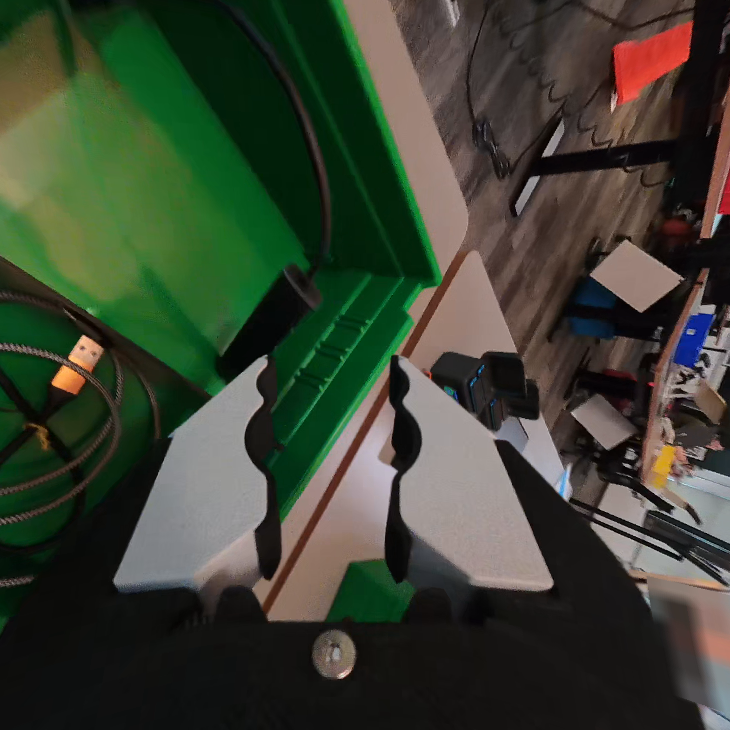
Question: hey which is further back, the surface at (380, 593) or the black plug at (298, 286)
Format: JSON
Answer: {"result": "surface at (380, 593)"}

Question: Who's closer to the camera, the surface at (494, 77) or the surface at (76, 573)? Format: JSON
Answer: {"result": "surface at (76, 573)"}

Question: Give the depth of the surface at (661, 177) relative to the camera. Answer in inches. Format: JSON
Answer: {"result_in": 159.0}

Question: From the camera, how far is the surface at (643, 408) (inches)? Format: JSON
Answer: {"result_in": 119.5}

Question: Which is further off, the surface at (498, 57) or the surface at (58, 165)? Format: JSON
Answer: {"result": "surface at (498, 57)"}

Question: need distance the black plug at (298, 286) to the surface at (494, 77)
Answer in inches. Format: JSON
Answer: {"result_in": 75.8}

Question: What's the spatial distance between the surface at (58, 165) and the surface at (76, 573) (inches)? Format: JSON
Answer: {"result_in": 7.8}

